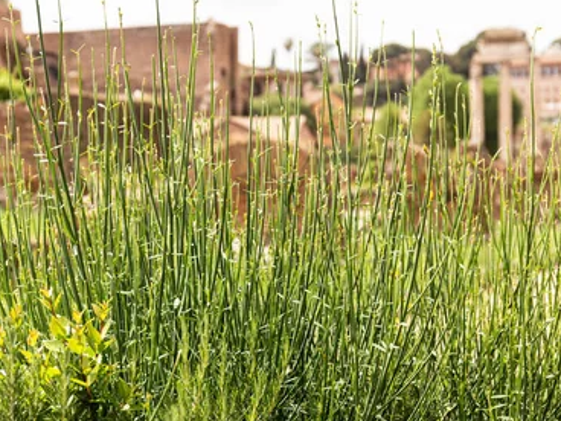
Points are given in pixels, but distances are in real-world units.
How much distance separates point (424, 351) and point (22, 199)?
0.89 metres

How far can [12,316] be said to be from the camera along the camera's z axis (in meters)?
1.92

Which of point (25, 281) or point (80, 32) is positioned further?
point (80, 32)

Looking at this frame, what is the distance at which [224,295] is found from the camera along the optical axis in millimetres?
2013

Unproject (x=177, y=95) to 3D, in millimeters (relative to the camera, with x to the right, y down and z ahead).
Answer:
(-203, -227, 2177)

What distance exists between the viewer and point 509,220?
7.73 ft

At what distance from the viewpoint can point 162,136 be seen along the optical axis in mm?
2162

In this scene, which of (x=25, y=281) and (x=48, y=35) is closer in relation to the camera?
(x=25, y=281)

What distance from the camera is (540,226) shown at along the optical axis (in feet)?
8.36

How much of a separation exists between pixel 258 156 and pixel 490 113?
37771 millimetres

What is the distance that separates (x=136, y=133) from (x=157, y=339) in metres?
0.49

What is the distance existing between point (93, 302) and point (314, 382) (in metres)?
0.42

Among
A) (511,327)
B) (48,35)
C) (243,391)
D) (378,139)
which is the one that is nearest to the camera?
(243,391)

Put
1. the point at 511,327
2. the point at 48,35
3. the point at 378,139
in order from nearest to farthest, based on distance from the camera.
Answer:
the point at 511,327 < the point at 378,139 < the point at 48,35

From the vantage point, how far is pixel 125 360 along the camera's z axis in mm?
1955

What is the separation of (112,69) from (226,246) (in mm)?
442

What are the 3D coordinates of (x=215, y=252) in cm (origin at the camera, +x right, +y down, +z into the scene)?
(-12, 8, 207)

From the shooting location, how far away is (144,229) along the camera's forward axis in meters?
2.16

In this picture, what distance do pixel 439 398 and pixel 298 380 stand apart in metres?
0.33

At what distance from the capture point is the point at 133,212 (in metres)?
2.19

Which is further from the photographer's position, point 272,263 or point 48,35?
point 48,35

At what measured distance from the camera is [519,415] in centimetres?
201

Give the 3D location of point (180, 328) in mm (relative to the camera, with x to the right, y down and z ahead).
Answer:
(-180, 213, 1999)
